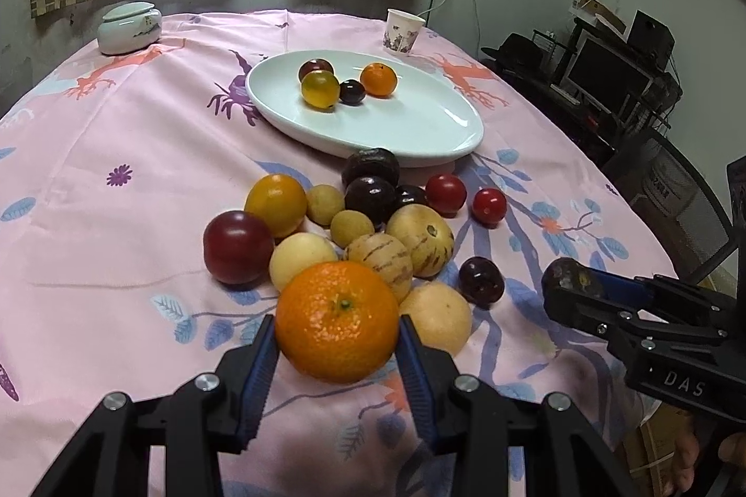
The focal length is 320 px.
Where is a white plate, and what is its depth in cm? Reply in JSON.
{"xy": [424, 123], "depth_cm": 33.6}
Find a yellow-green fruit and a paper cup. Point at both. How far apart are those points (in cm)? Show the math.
Yellow-green fruit: pixel (381, 253), depth ~ 15.9 cm
Paper cup: pixel (404, 26), depth ~ 47.4 cm
Offset across the image ~ 39.9 cm
Depth offset = 47.4 - 15.9 = 31.5 cm
Straight-line distance = sqrt(offset across the image**2 + depth offset**2) = sqrt(39.9**2 + 31.5**2) = 50.8 cm
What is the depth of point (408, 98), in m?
0.374
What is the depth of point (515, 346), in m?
0.172
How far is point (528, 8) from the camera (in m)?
1.024
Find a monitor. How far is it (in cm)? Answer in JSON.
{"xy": [590, 78], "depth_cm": 101.7}
